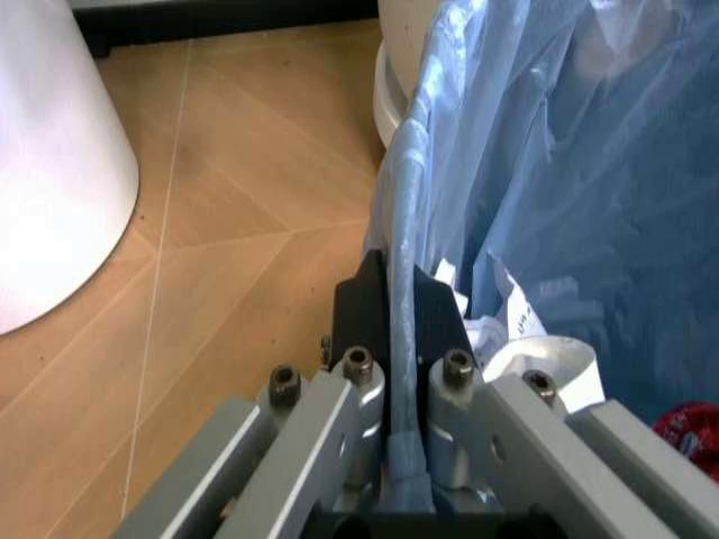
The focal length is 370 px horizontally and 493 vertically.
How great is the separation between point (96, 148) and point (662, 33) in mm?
575

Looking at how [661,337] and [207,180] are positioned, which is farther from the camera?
[207,180]

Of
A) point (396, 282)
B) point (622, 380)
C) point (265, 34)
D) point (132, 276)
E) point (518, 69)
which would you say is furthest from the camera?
point (265, 34)

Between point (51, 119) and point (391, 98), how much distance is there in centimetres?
42.1

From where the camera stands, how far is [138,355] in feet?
1.52

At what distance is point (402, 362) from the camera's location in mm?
93

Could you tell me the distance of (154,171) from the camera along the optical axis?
0.61m

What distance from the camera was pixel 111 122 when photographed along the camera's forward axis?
1.694 ft

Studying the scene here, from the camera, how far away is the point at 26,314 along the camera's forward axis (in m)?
0.46

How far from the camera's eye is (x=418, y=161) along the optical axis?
106mm

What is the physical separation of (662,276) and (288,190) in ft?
1.62

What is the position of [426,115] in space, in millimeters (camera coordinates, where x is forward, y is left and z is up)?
(115, -22, 37)

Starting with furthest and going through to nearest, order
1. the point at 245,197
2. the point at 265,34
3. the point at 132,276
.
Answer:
the point at 265,34 > the point at 245,197 > the point at 132,276

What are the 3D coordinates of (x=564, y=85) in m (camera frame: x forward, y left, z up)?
(0.184, -0.106, 0.070)

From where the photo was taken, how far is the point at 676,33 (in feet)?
0.53

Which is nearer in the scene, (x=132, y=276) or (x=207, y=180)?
(x=132, y=276)

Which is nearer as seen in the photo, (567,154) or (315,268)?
(567,154)

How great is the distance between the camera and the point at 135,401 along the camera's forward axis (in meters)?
0.44

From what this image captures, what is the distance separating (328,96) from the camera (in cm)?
69.8

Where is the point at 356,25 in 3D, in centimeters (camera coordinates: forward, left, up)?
(79.8, 0.0, 40.5)

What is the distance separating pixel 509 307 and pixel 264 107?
1.934ft

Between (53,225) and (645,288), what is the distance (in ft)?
1.93

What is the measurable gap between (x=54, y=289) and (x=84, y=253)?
0.158 ft
